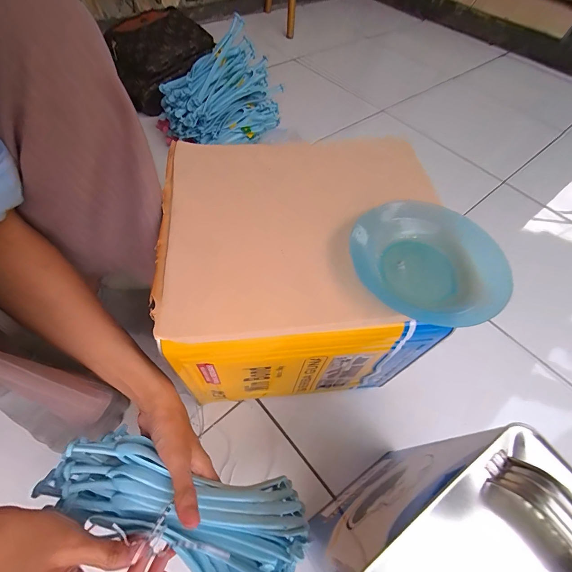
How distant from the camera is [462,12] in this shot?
3.345ft

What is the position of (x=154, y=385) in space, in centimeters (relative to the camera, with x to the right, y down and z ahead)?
(-12.6, 9.5, 28.8)

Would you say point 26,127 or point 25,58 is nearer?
point 25,58

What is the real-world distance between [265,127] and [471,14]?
2.970ft

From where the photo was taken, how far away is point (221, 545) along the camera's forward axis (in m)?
0.247

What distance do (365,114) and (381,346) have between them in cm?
85.7

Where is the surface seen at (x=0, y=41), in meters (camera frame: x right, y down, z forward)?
(-0.160, -0.137, 0.170)

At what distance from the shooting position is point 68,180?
0.239 metres

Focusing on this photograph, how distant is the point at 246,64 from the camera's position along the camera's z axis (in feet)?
2.093

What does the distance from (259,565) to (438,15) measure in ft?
5.216

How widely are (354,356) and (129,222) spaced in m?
0.257

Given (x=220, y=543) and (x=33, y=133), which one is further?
(x=220, y=543)

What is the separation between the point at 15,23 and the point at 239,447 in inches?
17.38

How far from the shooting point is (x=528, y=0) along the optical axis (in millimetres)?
975

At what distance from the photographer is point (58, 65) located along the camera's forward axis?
0.605ft

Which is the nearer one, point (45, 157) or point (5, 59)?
point (5, 59)

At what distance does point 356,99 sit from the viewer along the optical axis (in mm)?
887

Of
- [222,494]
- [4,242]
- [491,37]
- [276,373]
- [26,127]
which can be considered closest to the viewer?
[26,127]

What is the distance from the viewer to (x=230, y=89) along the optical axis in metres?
0.644

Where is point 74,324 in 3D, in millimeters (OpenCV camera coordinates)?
(-188, 34, 270)

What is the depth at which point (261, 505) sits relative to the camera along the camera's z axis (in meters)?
0.271

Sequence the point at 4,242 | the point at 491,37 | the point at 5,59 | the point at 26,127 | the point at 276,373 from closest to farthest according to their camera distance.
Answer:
the point at 5,59
the point at 26,127
the point at 4,242
the point at 276,373
the point at 491,37

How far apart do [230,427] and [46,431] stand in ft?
0.745
